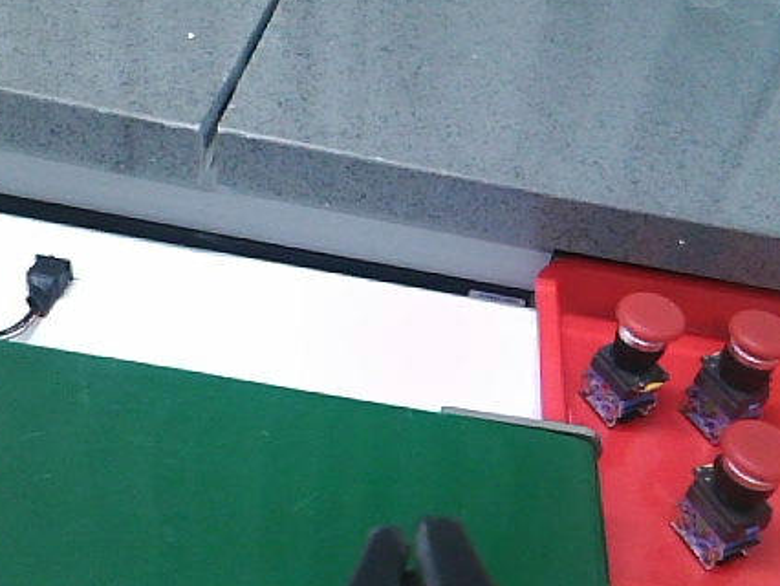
1. Centring the red button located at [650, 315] horizontally in the frame: does it need to travel right or left?
left
2. width of the red button less than 25 mm? True or false?
false
